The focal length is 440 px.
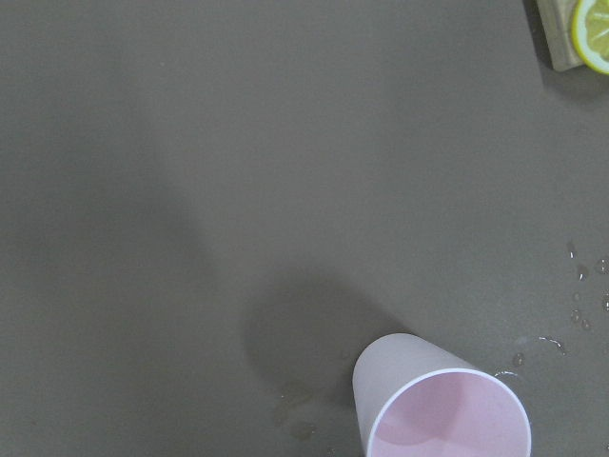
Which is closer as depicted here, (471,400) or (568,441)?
(471,400)

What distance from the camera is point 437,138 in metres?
0.270

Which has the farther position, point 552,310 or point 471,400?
point 552,310

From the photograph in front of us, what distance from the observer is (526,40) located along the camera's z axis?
26.9cm

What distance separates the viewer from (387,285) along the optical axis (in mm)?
275

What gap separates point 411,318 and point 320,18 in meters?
0.189

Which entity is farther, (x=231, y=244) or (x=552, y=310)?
(x=552, y=310)

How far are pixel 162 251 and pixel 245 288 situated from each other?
0.176ft

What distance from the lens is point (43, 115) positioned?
24.6 cm

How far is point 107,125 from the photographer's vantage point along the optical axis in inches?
9.82

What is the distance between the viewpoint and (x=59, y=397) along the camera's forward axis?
26.1cm

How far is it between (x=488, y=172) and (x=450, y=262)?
60 millimetres

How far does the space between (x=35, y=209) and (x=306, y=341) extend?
17.5cm

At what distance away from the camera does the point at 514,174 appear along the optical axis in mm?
277

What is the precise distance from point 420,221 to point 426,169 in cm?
3.2

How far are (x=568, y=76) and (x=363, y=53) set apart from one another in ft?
0.427

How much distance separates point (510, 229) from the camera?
0.280 metres

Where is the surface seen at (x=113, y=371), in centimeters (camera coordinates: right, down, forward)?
(-11.4, 8.4, 26.3)

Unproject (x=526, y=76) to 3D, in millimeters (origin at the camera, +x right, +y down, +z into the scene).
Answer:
(136, -95, 272)

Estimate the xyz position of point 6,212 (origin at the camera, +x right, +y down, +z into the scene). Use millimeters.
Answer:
(-168, -10, 248)

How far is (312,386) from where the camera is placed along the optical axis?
0.906 ft
